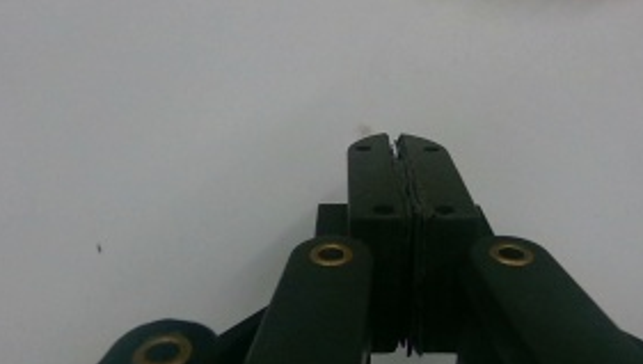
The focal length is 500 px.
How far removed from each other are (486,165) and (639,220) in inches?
1.70

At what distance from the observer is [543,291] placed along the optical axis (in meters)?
0.065

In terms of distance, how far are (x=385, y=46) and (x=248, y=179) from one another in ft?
0.217

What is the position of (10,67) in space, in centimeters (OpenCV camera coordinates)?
(-10.4, -3.8, 17.6)

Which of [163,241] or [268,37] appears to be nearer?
[163,241]

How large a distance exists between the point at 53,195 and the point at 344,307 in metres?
0.115

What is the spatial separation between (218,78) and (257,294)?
0.076 metres

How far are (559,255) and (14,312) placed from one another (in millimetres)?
139

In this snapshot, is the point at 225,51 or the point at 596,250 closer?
the point at 596,250

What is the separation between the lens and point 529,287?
6.7cm

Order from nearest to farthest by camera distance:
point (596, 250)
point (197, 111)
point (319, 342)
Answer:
point (319, 342) < point (596, 250) < point (197, 111)

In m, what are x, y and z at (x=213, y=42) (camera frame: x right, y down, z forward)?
(-0.036, -0.048, 0.175)

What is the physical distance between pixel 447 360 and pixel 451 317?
37 millimetres

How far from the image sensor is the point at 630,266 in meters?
0.120

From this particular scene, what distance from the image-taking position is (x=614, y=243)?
4.86 inches

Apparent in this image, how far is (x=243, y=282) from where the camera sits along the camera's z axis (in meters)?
0.128

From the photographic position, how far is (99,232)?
139mm

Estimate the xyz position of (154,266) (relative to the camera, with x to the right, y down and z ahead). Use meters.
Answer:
(-0.043, 0.022, 0.132)

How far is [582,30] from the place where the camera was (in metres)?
0.165

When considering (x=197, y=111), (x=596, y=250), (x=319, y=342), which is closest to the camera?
(x=319, y=342)

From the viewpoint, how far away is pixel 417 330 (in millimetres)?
83

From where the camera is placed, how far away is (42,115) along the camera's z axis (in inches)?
6.44

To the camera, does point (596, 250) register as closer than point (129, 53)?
Yes
